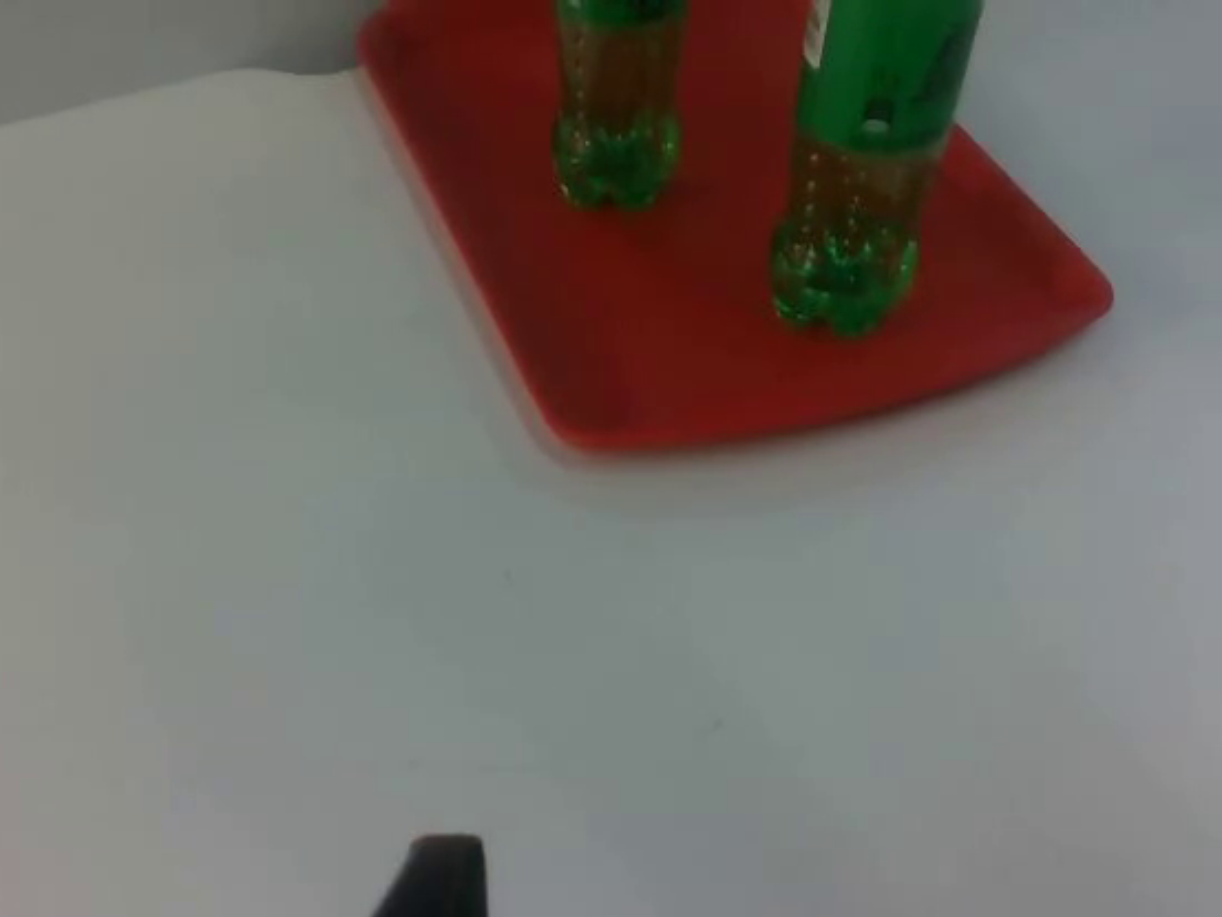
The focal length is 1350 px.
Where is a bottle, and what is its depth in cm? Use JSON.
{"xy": [885, 60], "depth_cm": 48.4}
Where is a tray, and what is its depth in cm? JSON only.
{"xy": [650, 343], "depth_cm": 58.2}
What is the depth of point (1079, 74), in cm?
72.2
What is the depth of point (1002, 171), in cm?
64.0
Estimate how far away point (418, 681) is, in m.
0.47
